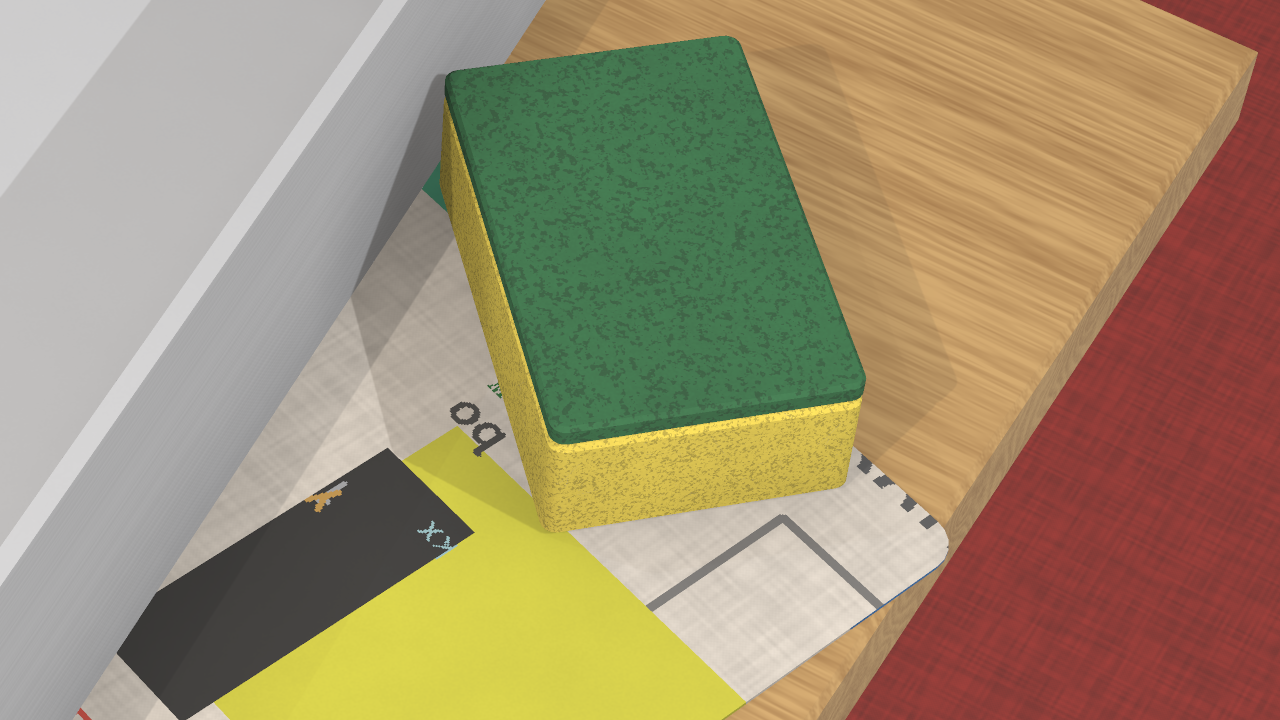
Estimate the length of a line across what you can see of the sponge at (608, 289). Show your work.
Real span ≈ 7.9 cm
Opposite edges: (482, 327), (810, 230)
Span in pixels = √((810 − 482)² + (327 − 230)²) = 342 px
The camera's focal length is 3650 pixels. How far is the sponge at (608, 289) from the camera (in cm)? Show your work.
Depth = focal length × real span / span in pixels = 3650 × 7.9 / 342 = 84.3 cm
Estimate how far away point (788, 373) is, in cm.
80.0
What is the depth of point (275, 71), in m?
0.90
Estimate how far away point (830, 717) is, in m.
0.81
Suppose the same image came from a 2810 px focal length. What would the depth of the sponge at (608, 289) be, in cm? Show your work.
Depth = focal length × real span / span in pixels = 2810 × 7.9 / 342 = 64.9 cm
